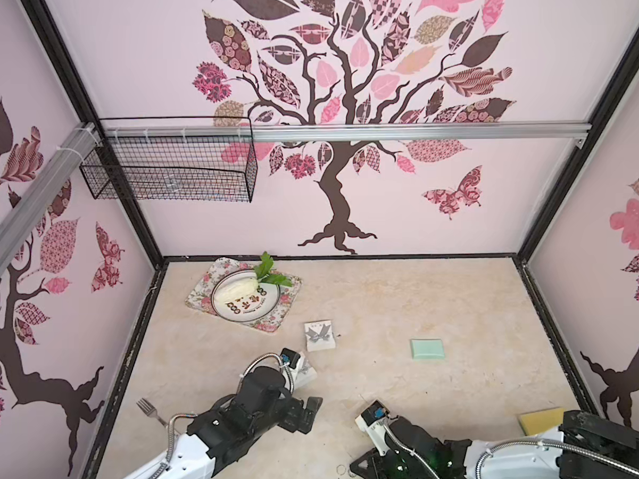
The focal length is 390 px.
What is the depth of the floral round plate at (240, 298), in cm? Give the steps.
Real span ≈ 14.7 cm
Endpoints: (222, 316), (259, 279)
Apparent span = sqrt((259 - 222)^2 + (316 - 279)^2) = 52 px
Depth = focal length * real span / apparent span = 390 * 14.7 / 52 = 110.2 cm
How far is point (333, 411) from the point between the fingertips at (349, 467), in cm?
13.5
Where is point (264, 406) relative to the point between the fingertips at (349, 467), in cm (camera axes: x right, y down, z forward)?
-14.8, -18.6, -19.7
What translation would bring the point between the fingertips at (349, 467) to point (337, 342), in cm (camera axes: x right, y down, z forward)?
-2.0, -23.9, 20.0
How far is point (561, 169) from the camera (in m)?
1.046
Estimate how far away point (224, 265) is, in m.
1.208
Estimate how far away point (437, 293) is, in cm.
114.5
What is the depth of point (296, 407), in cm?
71.5
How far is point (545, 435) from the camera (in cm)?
51.7
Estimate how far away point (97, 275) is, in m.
0.957
